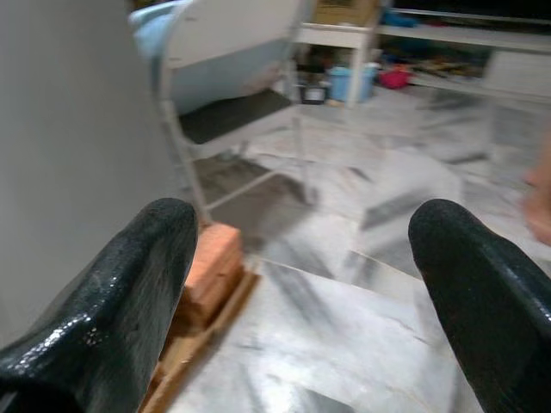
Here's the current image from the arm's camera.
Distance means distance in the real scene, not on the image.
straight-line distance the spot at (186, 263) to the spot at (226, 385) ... 81.2 cm
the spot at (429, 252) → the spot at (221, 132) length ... 83.1 cm
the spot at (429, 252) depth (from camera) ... 9.3 cm
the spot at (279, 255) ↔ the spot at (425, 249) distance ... 98.5 cm
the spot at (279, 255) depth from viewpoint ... 106.9 cm
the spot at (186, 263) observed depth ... 9.7 cm
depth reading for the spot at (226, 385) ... 79.8 cm
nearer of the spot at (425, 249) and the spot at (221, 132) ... the spot at (425, 249)
